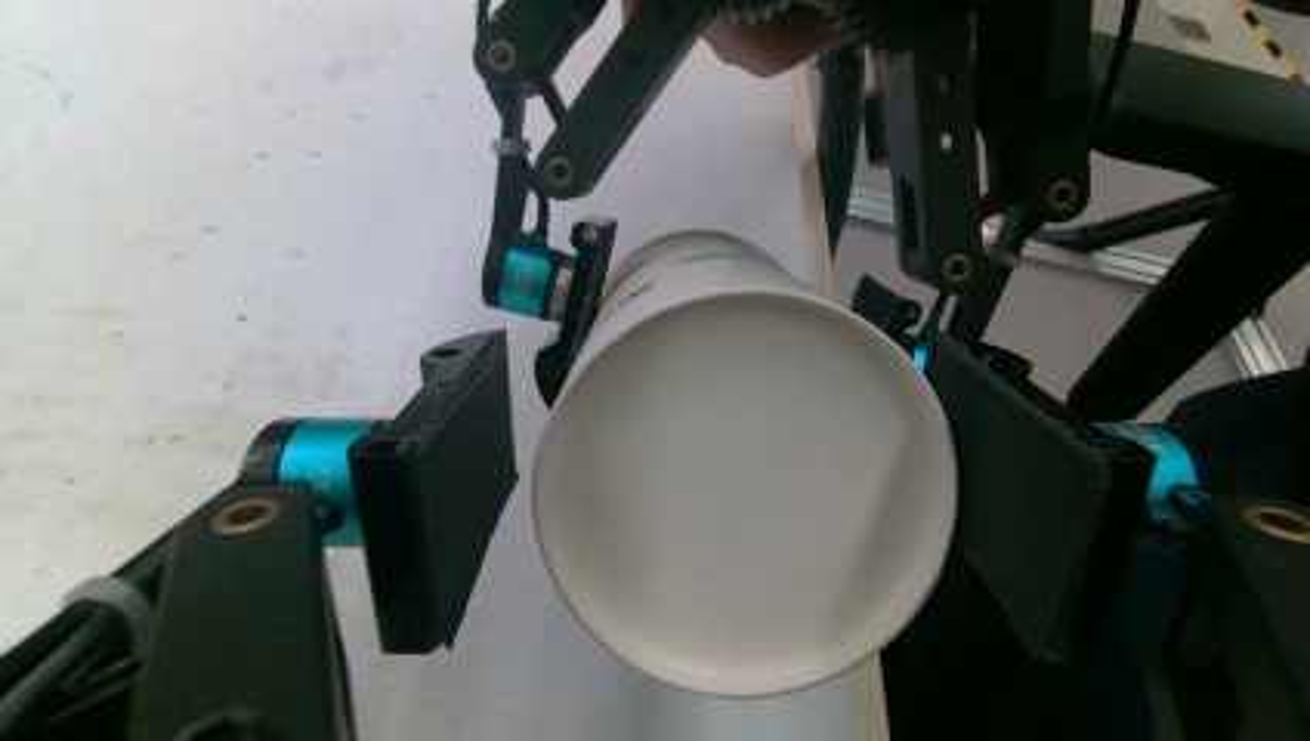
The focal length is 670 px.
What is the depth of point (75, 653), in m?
0.06
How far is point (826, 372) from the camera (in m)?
0.08
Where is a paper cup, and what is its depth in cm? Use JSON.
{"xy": [743, 477], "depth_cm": 8.1}
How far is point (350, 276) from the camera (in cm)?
23.8
